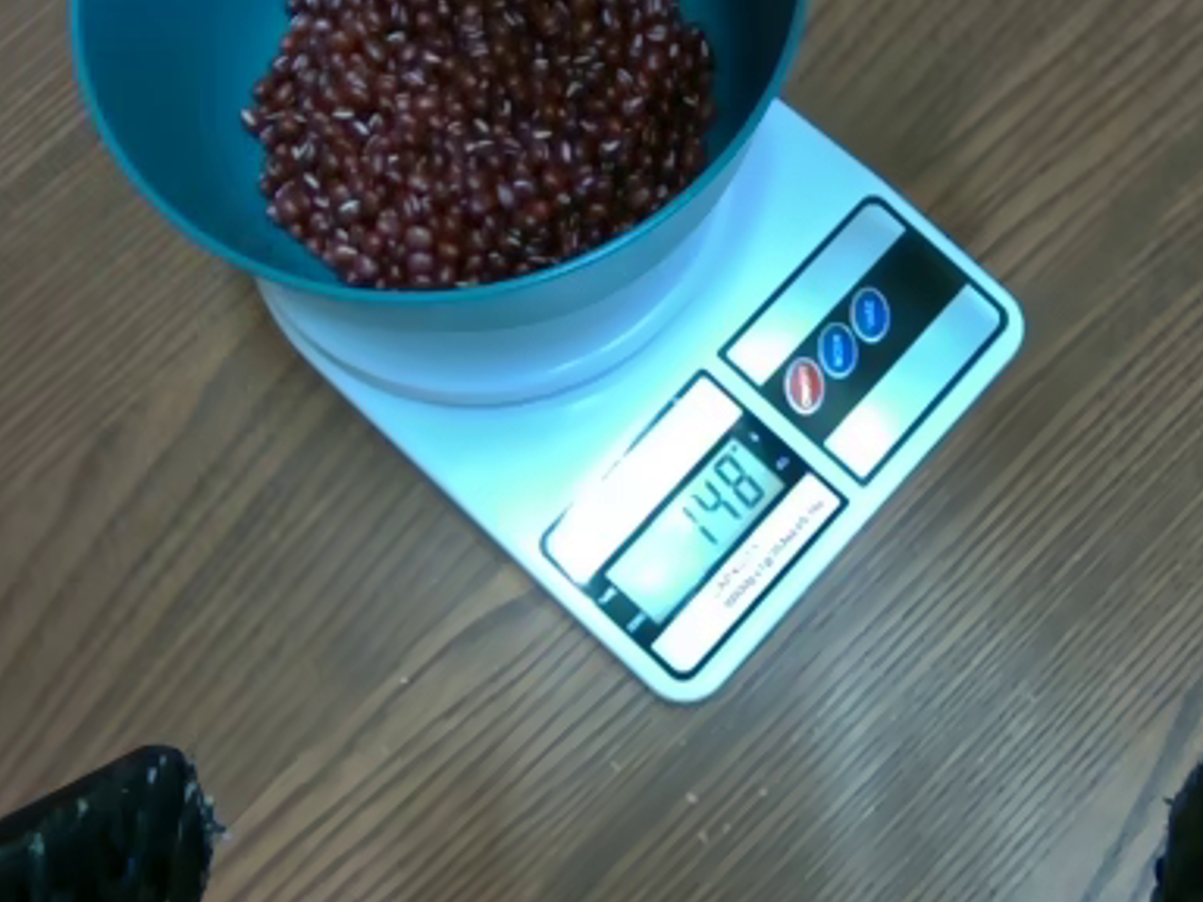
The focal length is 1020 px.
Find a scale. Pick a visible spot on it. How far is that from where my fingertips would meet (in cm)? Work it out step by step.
Where the fingertips would meet: at (693, 808), depth ≈ 9.5 cm
Scale: at (675, 433), depth ≈ 28.2 cm
Forward = object depth − fingertip depth = 28.2 − 9.5 = 18.7 cm
Right of the fingertips ≈ -0.7 cm
Down from the fingertips ≈ -3.8 cm
Total distance = √(forward² + right² + down²) = √(18.7² + (-0.7)² + (-3.8)²) = 19.1 cm
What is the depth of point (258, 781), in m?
0.281
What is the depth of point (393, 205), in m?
0.260
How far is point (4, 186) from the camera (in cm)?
33.0
